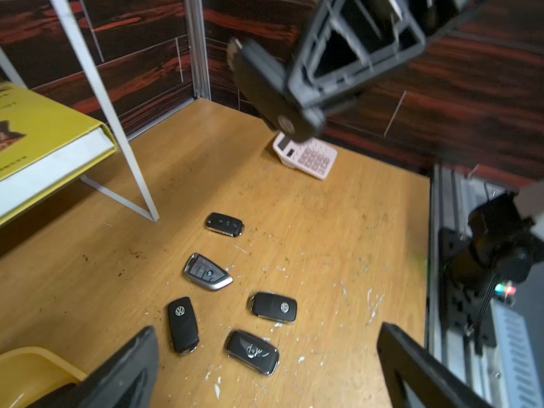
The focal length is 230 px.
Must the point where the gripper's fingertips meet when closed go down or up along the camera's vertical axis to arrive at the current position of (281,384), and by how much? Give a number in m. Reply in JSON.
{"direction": "down", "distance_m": 0.163}

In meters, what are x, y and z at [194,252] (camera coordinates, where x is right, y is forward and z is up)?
(-0.133, 0.387, -0.079)

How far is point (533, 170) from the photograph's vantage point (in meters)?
0.523

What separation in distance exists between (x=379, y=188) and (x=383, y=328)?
0.513 meters

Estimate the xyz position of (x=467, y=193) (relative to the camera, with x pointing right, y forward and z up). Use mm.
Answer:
(462, 555, 22)

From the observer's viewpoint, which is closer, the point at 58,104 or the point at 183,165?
the point at 58,104

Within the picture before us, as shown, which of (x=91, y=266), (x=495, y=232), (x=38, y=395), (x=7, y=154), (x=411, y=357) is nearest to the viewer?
(x=411, y=357)

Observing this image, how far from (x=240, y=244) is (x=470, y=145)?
564mm

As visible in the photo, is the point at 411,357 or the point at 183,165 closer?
the point at 411,357

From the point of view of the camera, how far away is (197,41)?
66.4 cm

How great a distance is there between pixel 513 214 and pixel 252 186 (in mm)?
412

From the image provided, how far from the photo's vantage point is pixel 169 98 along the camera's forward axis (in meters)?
0.680

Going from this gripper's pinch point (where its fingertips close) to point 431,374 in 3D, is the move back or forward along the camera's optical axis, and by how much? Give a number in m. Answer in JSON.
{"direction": "back", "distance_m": 0.034}

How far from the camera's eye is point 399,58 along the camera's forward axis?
12.8 centimetres

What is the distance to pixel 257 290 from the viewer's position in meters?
0.360

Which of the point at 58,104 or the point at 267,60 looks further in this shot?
the point at 58,104

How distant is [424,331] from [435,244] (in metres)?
0.168

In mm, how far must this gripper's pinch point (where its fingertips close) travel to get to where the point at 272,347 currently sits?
236

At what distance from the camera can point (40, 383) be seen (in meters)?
0.246

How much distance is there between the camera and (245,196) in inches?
19.02

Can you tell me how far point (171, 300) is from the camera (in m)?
0.334

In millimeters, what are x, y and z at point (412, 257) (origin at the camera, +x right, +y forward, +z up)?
(260, 431, -94)

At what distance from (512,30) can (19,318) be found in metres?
0.882

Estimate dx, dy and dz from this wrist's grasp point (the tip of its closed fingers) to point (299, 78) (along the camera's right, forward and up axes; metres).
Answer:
(0.017, 0.030, 0.115)

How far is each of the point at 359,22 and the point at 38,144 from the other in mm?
299

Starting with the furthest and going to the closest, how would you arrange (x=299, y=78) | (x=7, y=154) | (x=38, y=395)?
(x=38, y=395)
(x=7, y=154)
(x=299, y=78)

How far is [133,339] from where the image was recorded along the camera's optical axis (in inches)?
3.20
